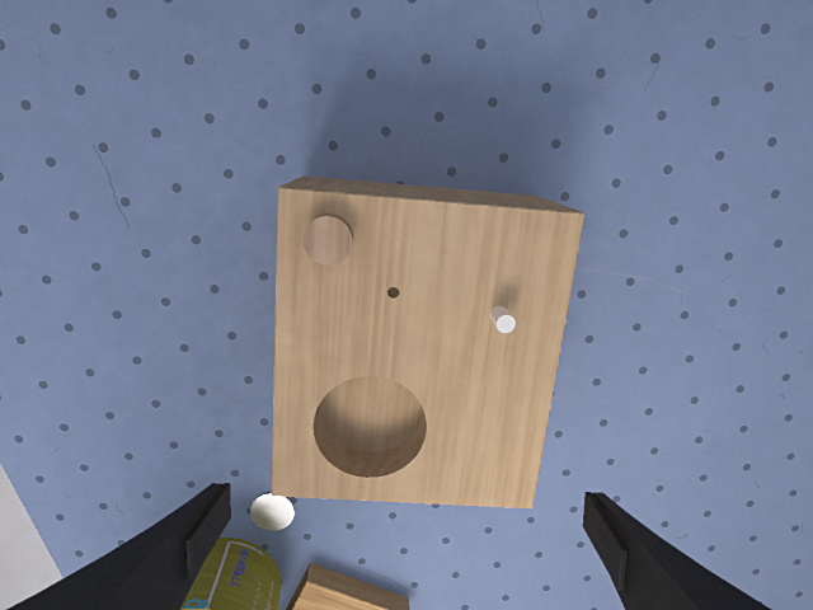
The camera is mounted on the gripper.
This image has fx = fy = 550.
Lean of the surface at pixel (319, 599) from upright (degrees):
90
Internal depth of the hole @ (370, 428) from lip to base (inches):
0.8
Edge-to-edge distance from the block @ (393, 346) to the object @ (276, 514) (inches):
1.9
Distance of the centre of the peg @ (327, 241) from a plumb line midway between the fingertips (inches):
2.3
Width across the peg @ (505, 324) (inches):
0.3
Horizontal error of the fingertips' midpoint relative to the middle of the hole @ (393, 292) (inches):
1.2
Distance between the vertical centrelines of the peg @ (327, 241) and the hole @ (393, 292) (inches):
1.3
